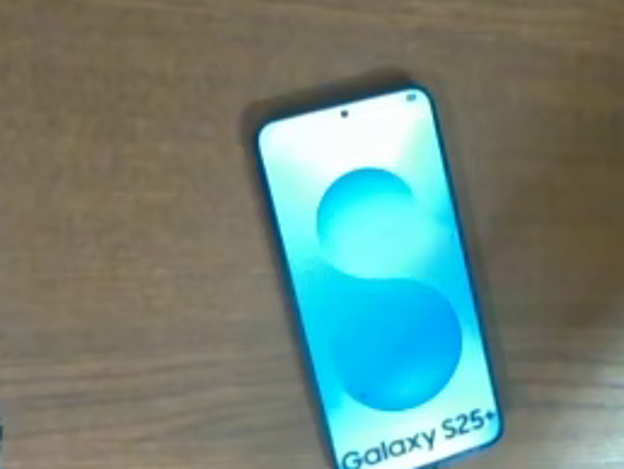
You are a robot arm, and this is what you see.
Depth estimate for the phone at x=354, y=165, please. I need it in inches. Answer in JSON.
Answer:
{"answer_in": 12.4}
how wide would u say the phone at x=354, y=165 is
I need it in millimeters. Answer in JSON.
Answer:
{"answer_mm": 74}
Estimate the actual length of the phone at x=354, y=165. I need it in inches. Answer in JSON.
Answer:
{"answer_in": 6.2}
